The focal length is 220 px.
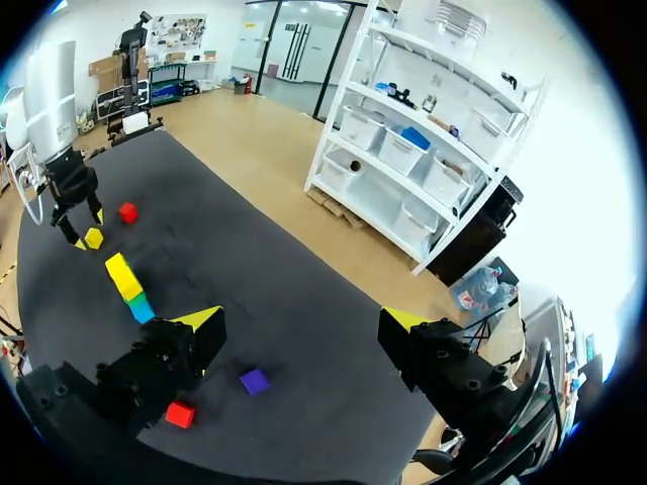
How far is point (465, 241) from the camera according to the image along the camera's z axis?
1238 mm

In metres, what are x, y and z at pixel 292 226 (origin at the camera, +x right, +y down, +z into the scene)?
(-0.120, -0.062, 1.469)

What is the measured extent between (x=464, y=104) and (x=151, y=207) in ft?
5.979

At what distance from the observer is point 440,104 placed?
3.700 feet

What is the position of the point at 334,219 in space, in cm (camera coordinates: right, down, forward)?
(18.3, -12.3, 162.8)

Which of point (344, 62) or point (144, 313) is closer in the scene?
point (144, 313)

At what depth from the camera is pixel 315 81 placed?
2689 millimetres

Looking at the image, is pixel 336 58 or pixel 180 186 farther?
pixel 336 58

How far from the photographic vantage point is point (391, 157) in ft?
3.957

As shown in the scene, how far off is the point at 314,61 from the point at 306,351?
3604mm

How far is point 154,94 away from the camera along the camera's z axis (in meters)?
1.872

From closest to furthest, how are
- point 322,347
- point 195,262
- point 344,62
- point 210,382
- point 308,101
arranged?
point 210,382, point 322,347, point 195,262, point 344,62, point 308,101

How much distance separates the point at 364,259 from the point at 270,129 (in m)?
1.937

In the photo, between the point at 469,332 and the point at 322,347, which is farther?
the point at 469,332

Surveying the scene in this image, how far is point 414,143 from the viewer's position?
3.689 feet

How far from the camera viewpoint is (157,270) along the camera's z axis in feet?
1.000

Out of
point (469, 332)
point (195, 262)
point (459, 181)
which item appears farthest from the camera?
point (469, 332)

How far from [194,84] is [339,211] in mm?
3260

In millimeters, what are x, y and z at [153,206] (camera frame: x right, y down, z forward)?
(-355, -66, 386)

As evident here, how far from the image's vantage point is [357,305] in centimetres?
37.7

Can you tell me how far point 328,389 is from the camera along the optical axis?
263 mm

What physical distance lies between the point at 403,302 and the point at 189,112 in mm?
3272

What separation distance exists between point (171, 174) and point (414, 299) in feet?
4.994
